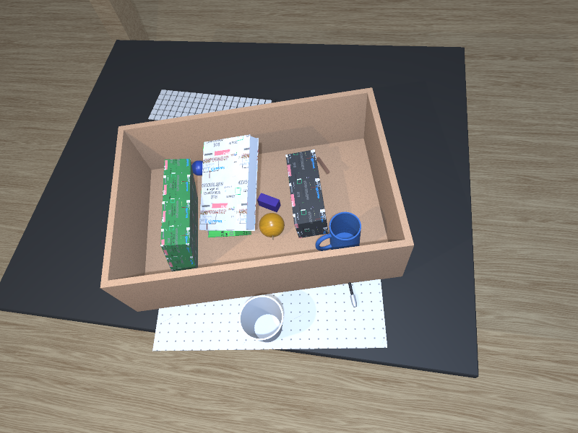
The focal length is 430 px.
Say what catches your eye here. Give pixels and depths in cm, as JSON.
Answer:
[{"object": "block", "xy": [269, 202], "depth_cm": 102.4}, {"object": "box", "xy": [179, 215], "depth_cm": 86.9}, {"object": "mug", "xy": [342, 230], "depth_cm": 98.4}, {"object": "book", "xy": [229, 184], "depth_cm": 88.0}]

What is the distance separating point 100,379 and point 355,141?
1365 mm

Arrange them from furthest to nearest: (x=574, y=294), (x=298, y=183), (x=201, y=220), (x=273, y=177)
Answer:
(x=574, y=294) → (x=273, y=177) → (x=298, y=183) → (x=201, y=220)

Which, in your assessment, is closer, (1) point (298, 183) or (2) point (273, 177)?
(1) point (298, 183)

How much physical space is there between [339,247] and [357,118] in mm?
339

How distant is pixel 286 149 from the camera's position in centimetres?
112.6

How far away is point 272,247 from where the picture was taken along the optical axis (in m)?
0.999

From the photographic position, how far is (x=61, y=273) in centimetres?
102.9

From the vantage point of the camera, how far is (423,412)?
1503 mm

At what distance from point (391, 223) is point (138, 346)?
1.270 metres

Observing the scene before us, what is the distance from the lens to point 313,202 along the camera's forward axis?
0.955 metres

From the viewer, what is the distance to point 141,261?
3.251 feet

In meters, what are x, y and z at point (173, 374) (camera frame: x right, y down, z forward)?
(-0.451, 0.617, 1.655)

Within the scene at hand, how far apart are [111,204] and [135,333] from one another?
40.11 inches

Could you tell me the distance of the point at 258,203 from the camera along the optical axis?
1059 millimetres

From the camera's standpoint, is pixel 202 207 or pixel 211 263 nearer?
pixel 202 207

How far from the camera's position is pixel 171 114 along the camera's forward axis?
1210 mm

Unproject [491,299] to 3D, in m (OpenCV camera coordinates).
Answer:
(0.791, 0.326, 1.659)
